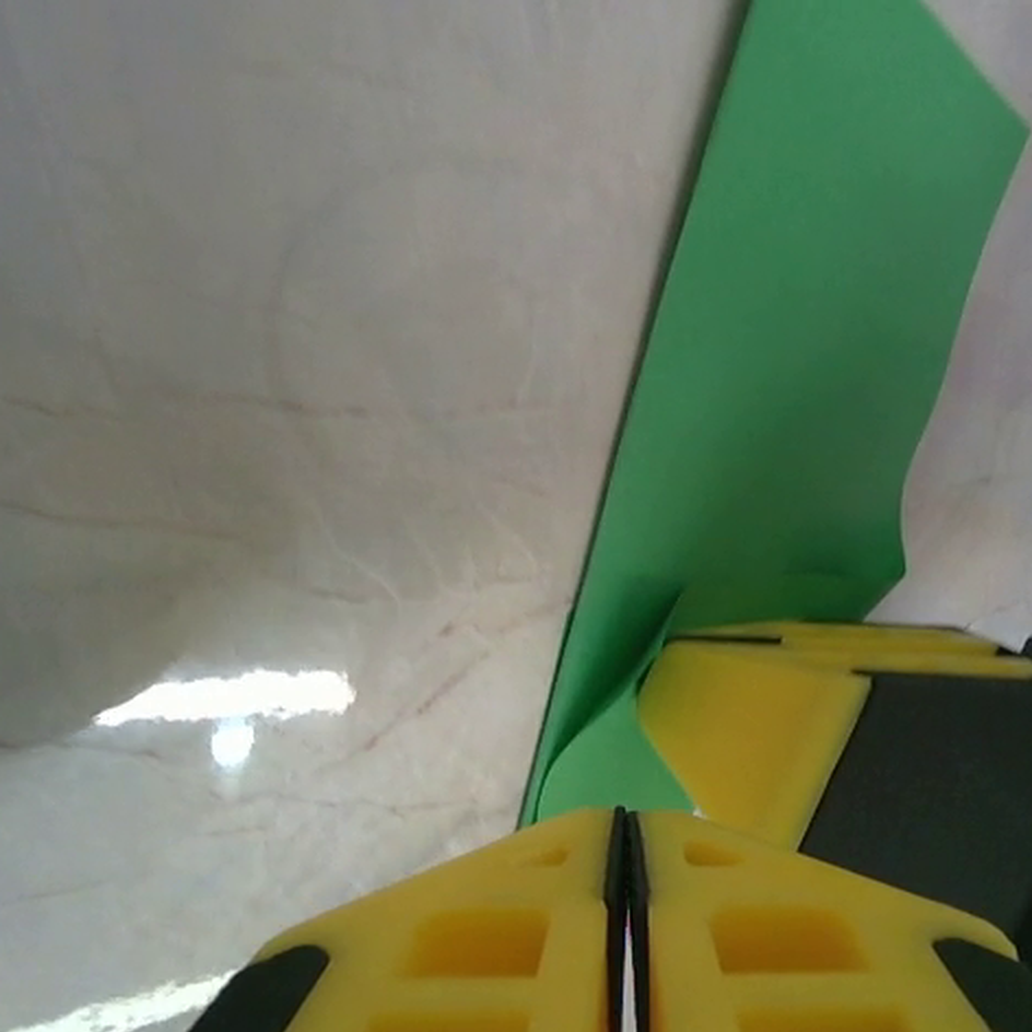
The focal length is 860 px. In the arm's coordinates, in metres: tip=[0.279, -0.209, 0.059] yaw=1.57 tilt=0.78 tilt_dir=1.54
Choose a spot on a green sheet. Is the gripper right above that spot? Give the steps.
Green sheet: pixel (862, 151)
Spot straight below the gripper: (411, 684)
Gap right in the image ≈ 0.095 m
Gap up in the image ≈ 0.063 m
Image right, in the arm's axes = (cos(yaw), sin(yaw)) = (cos(1.57), sin(1.57)) = (0.001, 1.000)
Image up, in the arm's axes = (-sin(yaw), cos(yaw)) = (-1.000, 0.001)
Move = gap right × image right + gap up × image up = 0.095 × (0.001, 1.000) + 0.063 × (-1.000, 0.001) = (-0.063, 0.095) m
Goal = tip + move = (0.279, -0.209) + (-0.063, 0.095) = (0.216, -0.114) m
Length of the move = √((-0.063)² + 0.095²) = 0.114 m
Lined up (within 0.02 m)? 0.114 ≥ 0.02, so no
